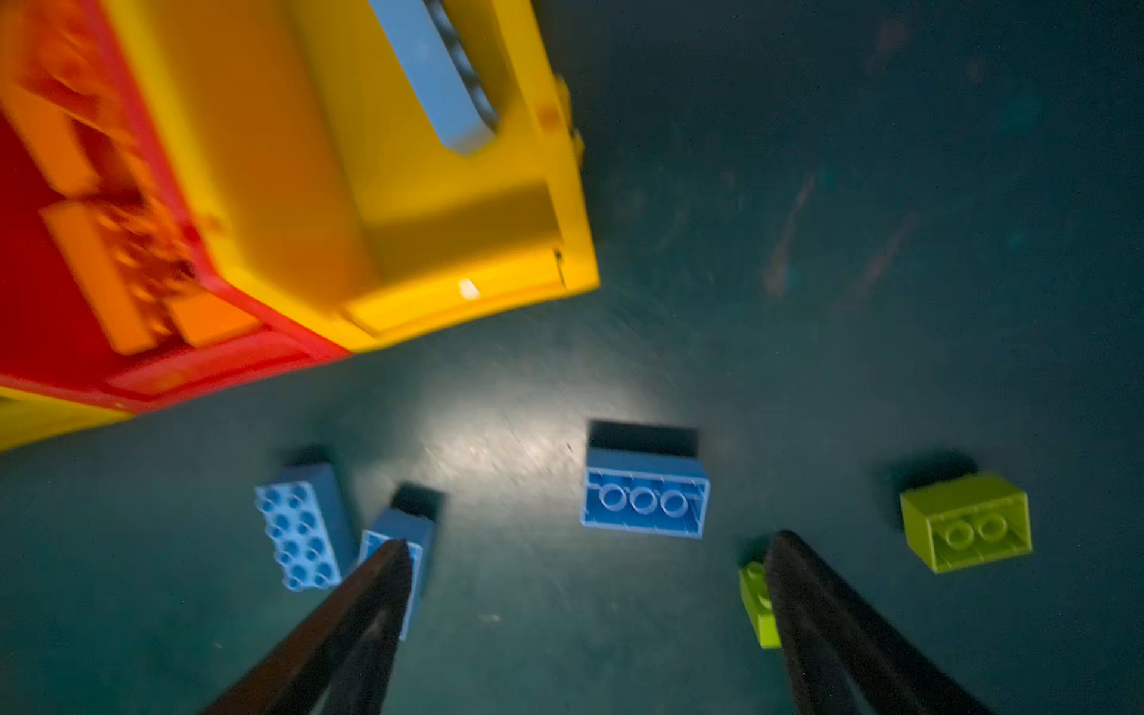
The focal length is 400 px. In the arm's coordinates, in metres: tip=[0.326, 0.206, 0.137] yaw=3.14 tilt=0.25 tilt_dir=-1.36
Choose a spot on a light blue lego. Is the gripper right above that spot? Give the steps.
Light blue lego: pixel (395, 525)
Going straight down, the gripper lands at: (581, 373)
Gap right in the image ~ -0.106 m
Gap up in the image ~ -0.081 m
Image right, in the arm's axes = (cos(yaw), sin(yaw)) = (cos(3.14), sin(3.14)) = (-1.000, 0.002)
Image up, in the arm's axes = (-sin(yaw), cos(yaw)) = (-0.002, -1.000)
Move = gap right * image right + gap up * image up = -0.106 * (-1.000, 0.002) + (-0.081) * (-0.002, -1.000) = (0.106, 0.081) m
Goal = tip + move = (0.326, 0.206) + (0.106, 0.081) = (0.432, 0.287) m
Length of the move = sqrt(0.106**2 + 0.081**2) = 0.133 m
Lined up (within 0.02 m)? 0.133 >= 0.02, so no
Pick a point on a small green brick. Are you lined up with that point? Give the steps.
Small green brick: pixel (967, 517)
Going straight down, the gripper lands at: (581, 373)
Gap right in the image ~ 0.203 m
Gap up in the image ~ -0.068 m
Image right, in the arm's axes = (cos(yaw), sin(yaw)) = (cos(3.14), sin(3.14)) = (-1.000, 0.002)
Image up, in the arm's axes = (-sin(yaw), cos(yaw)) = (-0.002, -1.000)
Move = gap right * image right + gap up * image up = 0.203 * (-1.000, 0.002) + (-0.068) * (-0.002, -1.000) = (-0.203, 0.068) m
Goal = tip + move = (0.326, 0.206) + (-0.203, 0.068) = (0.123, 0.274) m
Length of the move = sqrt((-0.203)**2 + 0.068**2) = 0.214 m
Lined up (within 0.02 m)? 0.214 >= 0.02, so no
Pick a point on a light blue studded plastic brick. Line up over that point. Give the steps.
Light blue studded plastic brick: pixel (645, 493)
Going straight down, the gripper lands at: (581, 373)
Gap right in the image ~ 0.034 m
Gap up in the image ~ -0.057 m
Image right, in the arm's axes = (cos(yaw), sin(yaw)) = (cos(3.14), sin(3.14)) = (-1.000, 0.002)
Image up, in the arm's axes = (-sin(yaw), cos(yaw)) = (-0.002, -1.000)
Move = gap right * image right + gap up * image up = 0.034 * (-1.000, 0.002) + (-0.057) * (-0.002, -1.000) = (-0.034, 0.057) m
Goal = tip + move = (0.326, 0.206) + (-0.034, 0.057) = (0.292, 0.263) m
Length of the move = sqrt((-0.034)**2 + 0.057**2) = 0.066 m
Lined up before moving (within 0.02 m)? 0.066 >= 0.02, so no
